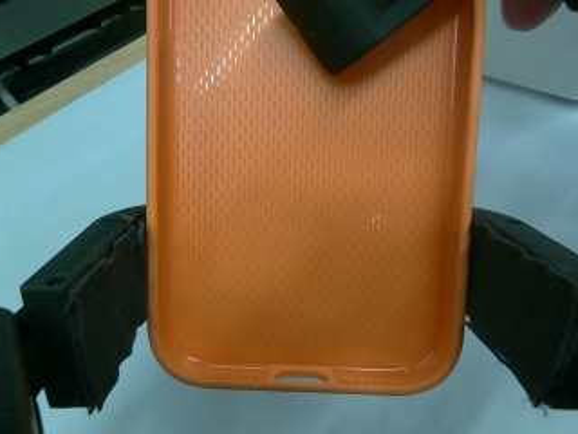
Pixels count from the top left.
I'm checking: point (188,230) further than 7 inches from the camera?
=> no
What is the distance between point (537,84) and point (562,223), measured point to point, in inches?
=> approx 4.4 inches
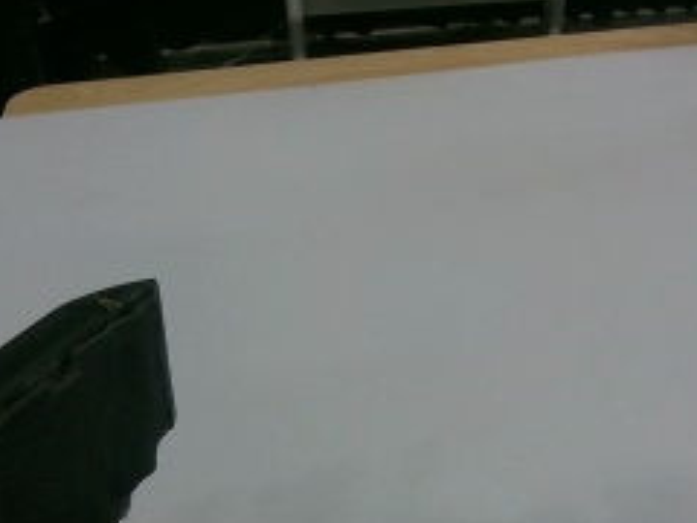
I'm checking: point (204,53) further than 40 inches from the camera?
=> yes
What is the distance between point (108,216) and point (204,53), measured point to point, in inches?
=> approx 71.2 inches
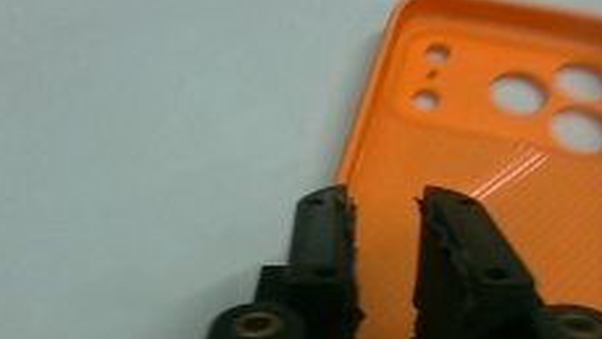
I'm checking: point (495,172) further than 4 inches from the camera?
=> yes
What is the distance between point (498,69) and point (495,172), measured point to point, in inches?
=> approx 1.5 inches
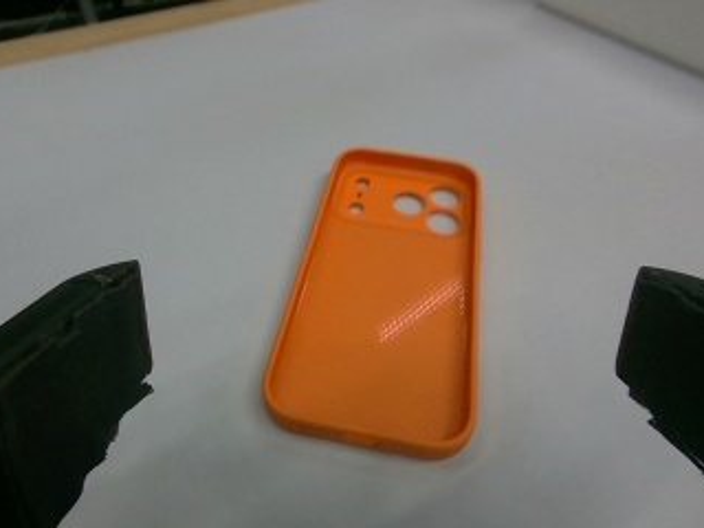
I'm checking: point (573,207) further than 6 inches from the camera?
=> yes
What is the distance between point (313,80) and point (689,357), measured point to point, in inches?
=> approx 11.9 inches
